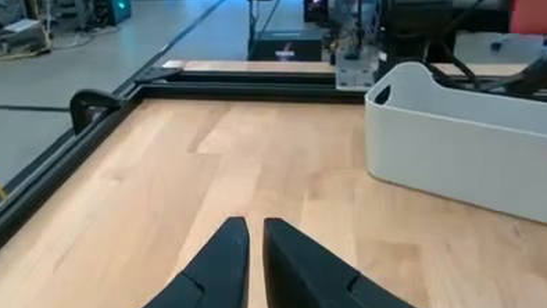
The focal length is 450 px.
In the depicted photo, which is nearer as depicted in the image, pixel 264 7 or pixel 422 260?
pixel 422 260

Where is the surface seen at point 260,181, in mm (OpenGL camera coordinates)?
(-15, -28, -462)

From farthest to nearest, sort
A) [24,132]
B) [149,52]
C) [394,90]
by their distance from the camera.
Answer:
[149,52]
[24,132]
[394,90]

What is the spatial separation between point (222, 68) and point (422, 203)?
16.40 inches

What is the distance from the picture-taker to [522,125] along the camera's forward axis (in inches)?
19.01

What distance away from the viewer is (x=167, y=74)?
27.76 inches

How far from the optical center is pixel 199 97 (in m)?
0.649

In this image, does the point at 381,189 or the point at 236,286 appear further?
the point at 381,189

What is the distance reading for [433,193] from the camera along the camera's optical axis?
1.453ft

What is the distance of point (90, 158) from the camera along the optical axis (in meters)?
0.499

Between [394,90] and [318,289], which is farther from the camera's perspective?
[394,90]

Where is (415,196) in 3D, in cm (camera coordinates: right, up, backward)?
(13.1, -4.0, -44.3)

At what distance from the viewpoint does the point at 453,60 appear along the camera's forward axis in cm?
63.5

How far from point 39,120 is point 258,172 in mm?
2494

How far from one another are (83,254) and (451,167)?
0.330m

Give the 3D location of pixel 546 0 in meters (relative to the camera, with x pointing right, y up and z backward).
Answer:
(0.113, 0.064, -0.203)

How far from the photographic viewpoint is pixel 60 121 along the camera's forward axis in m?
2.513

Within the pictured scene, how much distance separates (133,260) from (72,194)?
0.129m

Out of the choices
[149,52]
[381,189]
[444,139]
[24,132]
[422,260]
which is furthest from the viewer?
[149,52]

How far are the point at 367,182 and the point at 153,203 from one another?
0.212 metres

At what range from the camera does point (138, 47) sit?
366.9 cm

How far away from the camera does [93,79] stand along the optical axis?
3.058 metres

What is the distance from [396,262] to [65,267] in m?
0.264
